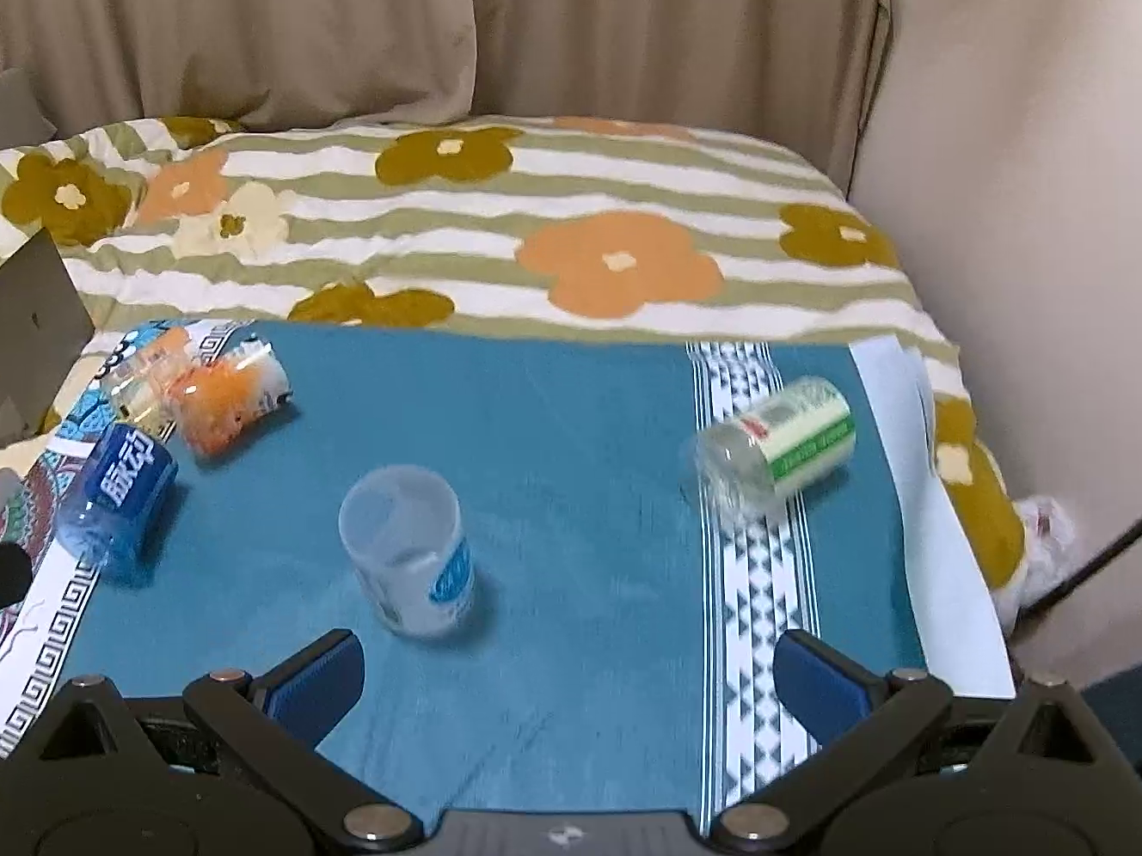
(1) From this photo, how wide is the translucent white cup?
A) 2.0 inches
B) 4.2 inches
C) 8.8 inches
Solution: A
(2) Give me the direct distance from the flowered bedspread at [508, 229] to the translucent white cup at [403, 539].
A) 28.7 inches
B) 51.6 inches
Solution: A
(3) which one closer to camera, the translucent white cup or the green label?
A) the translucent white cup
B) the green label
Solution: A
